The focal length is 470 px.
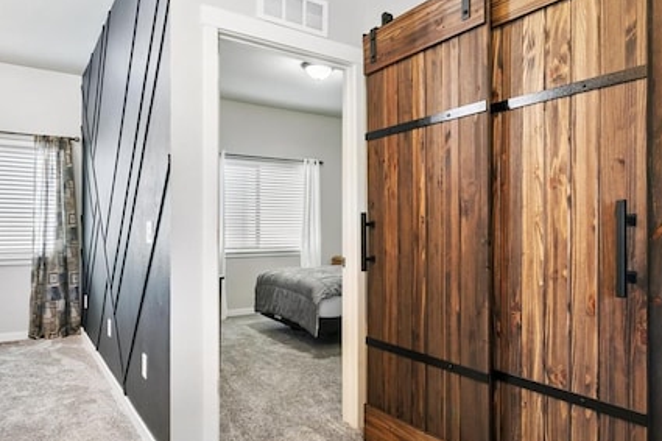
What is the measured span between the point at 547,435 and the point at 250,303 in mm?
5300

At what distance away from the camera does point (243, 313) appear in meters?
6.47

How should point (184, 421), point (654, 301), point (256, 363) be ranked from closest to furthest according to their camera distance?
point (654, 301) → point (184, 421) → point (256, 363)

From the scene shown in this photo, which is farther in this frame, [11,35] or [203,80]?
[11,35]

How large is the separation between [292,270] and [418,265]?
329 cm

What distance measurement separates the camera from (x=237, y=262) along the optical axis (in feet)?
21.6

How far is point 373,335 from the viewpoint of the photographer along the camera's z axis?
2.50m

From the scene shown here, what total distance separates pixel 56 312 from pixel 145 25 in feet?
12.3

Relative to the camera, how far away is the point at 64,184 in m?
5.42

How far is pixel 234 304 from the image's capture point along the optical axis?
6.46 metres

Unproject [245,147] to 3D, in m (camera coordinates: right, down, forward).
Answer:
(-1.11, -0.96, 6.55)

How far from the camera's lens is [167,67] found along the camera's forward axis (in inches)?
91.3

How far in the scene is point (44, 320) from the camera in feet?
17.3

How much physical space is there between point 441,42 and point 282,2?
928 mm

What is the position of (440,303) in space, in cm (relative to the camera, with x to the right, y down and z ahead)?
(50, 38, 207)

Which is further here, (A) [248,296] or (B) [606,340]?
(A) [248,296]

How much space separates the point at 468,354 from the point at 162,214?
1.58m

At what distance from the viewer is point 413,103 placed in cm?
226

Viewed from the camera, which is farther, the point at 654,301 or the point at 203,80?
the point at 203,80

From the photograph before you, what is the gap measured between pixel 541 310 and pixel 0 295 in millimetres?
5520

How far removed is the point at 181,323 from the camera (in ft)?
7.40

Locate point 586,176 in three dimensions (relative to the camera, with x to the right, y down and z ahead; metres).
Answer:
(0.89, -0.15, 1.55)

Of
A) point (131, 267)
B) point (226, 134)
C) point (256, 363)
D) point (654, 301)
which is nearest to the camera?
point (654, 301)
